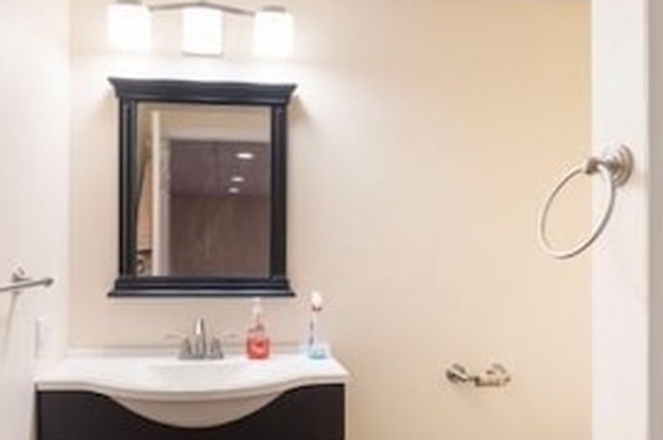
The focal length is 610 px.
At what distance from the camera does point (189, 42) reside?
223cm

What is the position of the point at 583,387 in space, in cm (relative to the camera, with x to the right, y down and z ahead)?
(97, 66, 247)

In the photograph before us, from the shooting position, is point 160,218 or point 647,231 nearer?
point 647,231

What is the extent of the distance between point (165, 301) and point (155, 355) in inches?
7.8

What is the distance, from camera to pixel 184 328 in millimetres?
2215

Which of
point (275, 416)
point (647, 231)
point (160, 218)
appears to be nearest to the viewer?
point (647, 231)

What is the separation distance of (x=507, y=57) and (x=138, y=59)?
1415 mm

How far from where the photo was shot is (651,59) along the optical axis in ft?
3.07

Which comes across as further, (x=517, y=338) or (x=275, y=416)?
(x=517, y=338)

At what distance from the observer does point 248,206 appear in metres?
2.28

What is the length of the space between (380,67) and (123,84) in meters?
0.96

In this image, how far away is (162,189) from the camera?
2235 mm

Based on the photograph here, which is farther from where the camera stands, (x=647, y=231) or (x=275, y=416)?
(x=275, y=416)

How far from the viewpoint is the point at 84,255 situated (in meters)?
2.17

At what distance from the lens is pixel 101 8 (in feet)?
7.27

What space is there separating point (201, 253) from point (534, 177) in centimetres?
132

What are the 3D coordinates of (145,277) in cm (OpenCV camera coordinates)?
(-69, 21, 220)

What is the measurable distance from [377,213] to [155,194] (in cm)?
84

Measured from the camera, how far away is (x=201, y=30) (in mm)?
2228

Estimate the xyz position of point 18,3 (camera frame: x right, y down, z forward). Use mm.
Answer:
(-857, -584, 1625)

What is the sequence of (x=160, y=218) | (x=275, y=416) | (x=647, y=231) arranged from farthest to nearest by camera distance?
(x=160, y=218), (x=275, y=416), (x=647, y=231)

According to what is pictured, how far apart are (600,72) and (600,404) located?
1.78 ft

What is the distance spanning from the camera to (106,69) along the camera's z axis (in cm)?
221
